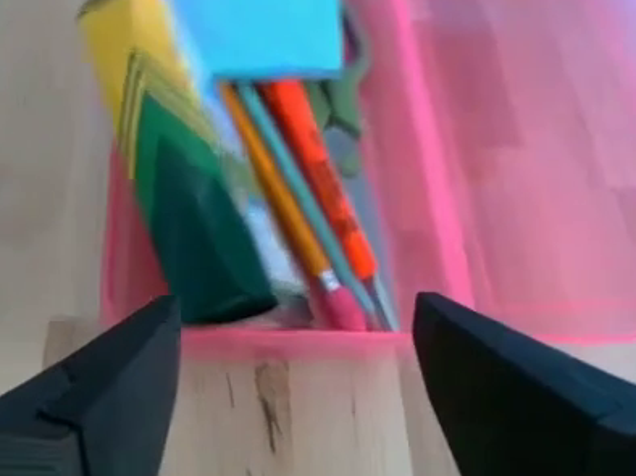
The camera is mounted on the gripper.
[request] Which lateral direction should the end effector move to line up with the yellow-green crayon box @ (x=173, y=160)?
[reply] left
[request] Could you check whether the green-handled scissors @ (x=343, y=104) is right or left of the gripper in this image?
[reply] right
[request] To put the thin pencils @ (x=284, y=199) where the yellow-green crayon box @ (x=173, y=160) is, should it go right or left in the photo?
[reply] left
[request] Based on the image, should the gripper go left or right to approach the orange-red pen @ (x=326, y=176)?
[reply] right
[request] I need the image direction: is the green-handled scissors @ (x=343, y=104) up or down from the orange-red pen @ (x=326, y=176) in this shot?
[reply] up
[request] which direction in depth does the thin pencils @ (x=284, y=199) travel to get to the yellow-green crayon box @ (x=173, y=160): farther from the camera or closer to it?
[reply] closer
[request] Is the orange-red pen @ (x=326, y=176) closer to the camera than the yellow-green crayon box @ (x=173, y=160)? Answer closer if so, farther if not.
[reply] farther
